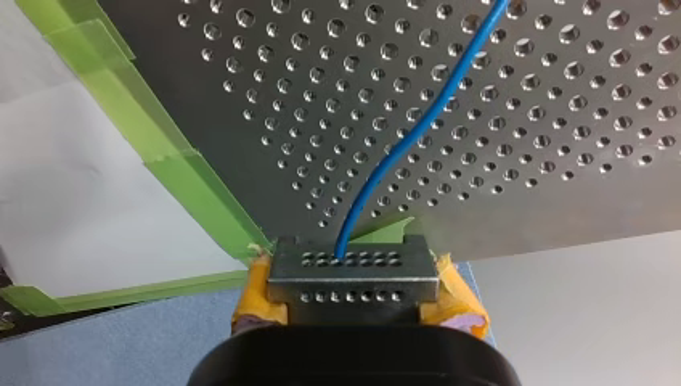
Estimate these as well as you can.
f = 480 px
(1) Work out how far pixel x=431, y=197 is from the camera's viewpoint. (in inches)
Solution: ~12.4in
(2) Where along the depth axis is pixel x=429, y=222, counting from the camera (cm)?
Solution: ~33.4cm
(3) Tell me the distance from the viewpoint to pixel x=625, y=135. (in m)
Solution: ~0.262m
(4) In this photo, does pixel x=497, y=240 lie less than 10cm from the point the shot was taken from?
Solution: No
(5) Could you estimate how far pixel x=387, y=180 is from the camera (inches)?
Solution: ~12.1in
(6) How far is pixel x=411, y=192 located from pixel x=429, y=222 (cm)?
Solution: ~2.9cm
